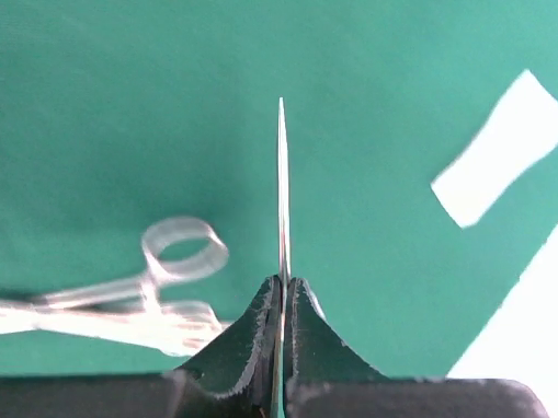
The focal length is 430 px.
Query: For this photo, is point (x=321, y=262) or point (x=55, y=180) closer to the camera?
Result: point (x=55, y=180)
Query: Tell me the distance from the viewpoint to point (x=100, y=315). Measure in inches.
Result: 6.6
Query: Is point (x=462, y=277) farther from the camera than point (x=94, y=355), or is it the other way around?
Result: point (x=462, y=277)
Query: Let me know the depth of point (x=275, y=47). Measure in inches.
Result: 5.3
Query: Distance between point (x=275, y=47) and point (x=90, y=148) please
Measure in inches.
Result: 2.6
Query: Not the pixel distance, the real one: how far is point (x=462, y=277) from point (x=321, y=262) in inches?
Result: 3.6
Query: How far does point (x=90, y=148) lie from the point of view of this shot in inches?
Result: 5.3
